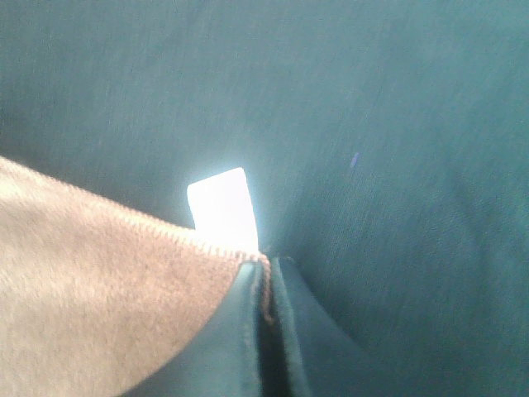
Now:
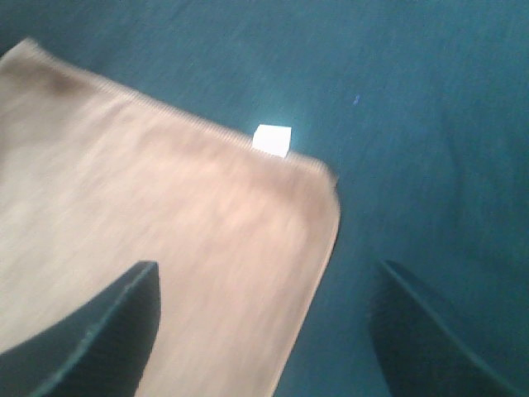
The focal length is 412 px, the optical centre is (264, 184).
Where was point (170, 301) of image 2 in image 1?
out of view
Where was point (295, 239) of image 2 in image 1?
hidden
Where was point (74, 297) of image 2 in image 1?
out of view
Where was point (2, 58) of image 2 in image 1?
out of view
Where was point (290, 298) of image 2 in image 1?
out of view
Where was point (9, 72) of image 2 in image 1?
out of view
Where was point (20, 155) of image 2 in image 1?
out of view
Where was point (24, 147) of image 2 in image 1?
out of view
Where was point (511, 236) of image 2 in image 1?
out of view
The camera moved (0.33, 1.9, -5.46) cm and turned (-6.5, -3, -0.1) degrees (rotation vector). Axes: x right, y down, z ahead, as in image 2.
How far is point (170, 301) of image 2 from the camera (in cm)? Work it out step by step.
Same point in image 1: out of view, so can't triangulate
Depth by eye ≈ 27.9 cm
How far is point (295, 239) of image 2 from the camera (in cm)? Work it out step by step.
Same point in image 1: hidden, so can't triangulate
Depth by eye ≈ 29.5 cm
